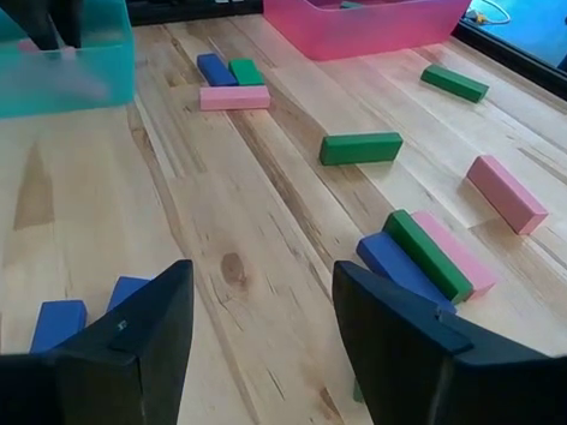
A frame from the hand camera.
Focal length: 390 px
> Suppose someone rolled the pink block at [512, 201] directly at the green block at [405, 232]. Would it head toward the right or left of the photo?
left
> Suppose a grasp at the current spot misses the pink block at [512, 201]. Seen from the camera, which side of the pink block at [512, 201] did the empty grasp land on, right or left?
left
